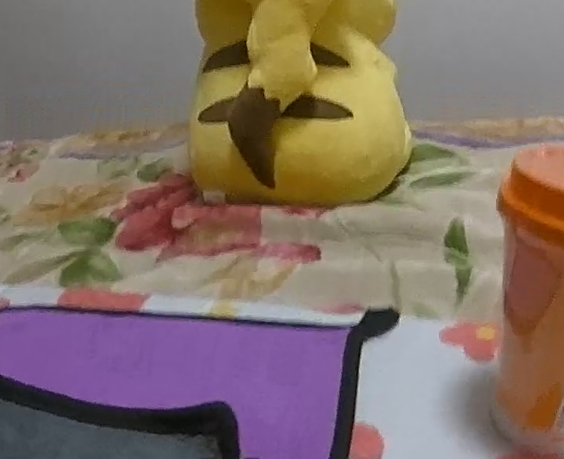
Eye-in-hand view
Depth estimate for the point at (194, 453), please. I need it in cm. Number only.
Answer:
14.8
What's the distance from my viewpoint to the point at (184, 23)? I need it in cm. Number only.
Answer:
159.7
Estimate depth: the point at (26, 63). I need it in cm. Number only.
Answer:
173.6
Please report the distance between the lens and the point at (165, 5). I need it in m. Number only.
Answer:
1.581
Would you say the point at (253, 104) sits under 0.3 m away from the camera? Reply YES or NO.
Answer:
NO.
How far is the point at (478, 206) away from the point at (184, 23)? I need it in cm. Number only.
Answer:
126.6
